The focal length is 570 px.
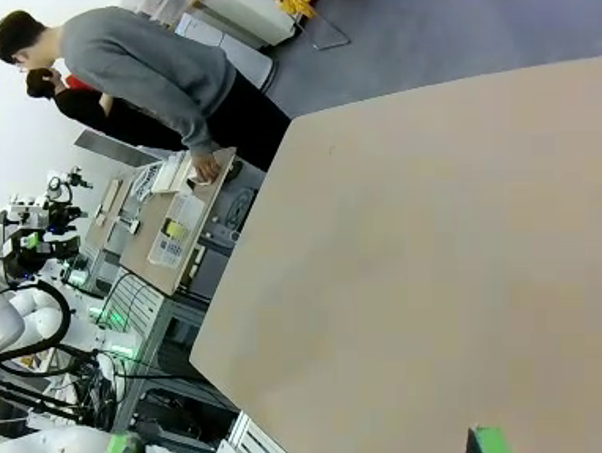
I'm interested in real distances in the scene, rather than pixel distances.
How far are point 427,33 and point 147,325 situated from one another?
1976 millimetres

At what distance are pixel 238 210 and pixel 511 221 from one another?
216.1cm

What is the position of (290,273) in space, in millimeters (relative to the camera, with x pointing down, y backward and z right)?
(82, -992, -18)

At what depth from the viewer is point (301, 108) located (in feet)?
12.198

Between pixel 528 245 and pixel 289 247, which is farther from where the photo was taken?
pixel 289 247

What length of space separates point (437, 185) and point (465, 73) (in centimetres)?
181.6

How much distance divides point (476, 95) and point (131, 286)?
2056mm

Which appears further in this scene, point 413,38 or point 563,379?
point 413,38

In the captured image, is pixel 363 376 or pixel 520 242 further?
pixel 363 376

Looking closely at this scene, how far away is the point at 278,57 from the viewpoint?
4.594 meters

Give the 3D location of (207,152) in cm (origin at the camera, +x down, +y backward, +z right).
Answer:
(-27.8, -208.6, -34.4)

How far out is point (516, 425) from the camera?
1.616ft

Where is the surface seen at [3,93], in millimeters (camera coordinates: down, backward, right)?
(-971, -3545, -2049)

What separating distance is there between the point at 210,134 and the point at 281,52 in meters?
2.745

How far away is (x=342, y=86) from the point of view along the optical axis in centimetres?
334.7

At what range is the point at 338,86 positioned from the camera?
3.428 meters

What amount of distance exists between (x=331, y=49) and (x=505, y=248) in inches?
132.38

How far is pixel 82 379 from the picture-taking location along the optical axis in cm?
237.9

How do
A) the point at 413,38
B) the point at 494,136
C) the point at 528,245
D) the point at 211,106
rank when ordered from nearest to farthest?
1. the point at 528,245
2. the point at 494,136
3. the point at 211,106
4. the point at 413,38

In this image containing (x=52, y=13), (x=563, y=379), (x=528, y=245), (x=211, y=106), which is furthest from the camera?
(x=52, y=13)

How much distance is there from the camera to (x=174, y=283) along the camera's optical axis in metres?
2.035

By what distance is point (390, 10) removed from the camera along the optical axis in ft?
10.774

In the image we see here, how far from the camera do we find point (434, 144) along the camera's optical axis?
0.802 metres
